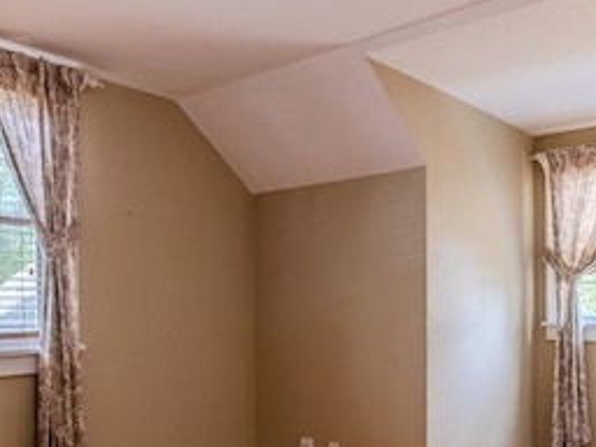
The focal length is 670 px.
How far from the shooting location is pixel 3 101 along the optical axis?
128 inches

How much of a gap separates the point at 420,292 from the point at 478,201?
87cm

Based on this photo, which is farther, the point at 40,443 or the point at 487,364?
the point at 487,364

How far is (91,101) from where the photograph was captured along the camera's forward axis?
3.75 m

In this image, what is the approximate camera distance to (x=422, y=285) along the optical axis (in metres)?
3.84

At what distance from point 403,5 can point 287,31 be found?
0.58 metres

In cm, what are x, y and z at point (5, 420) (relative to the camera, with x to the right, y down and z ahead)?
(-145, 97, 323)

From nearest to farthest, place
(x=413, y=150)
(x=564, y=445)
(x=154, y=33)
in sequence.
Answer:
1. (x=154, y=33)
2. (x=413, y=150)
3. (x=564, y=445)

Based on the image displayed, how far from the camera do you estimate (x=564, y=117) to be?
15.2 feet

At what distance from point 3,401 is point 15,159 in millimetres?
1198

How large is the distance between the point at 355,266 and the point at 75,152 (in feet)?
5.80

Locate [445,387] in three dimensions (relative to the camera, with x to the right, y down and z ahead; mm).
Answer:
(861, 966, 3924)

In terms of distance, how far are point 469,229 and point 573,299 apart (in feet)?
3.45

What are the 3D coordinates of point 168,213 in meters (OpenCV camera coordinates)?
(-0.80, -0.06, 4.13)

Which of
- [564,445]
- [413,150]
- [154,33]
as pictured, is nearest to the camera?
[154,33]

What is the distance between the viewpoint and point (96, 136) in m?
3.77

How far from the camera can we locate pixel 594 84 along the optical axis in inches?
155

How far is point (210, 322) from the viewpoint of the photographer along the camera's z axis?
4.34 metres

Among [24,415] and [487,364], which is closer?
[24,415]

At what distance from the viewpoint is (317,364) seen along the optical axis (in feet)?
14.1

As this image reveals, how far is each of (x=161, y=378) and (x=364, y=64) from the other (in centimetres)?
216

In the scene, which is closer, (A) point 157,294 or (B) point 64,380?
(B) point 64,380

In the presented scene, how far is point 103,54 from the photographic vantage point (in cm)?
353
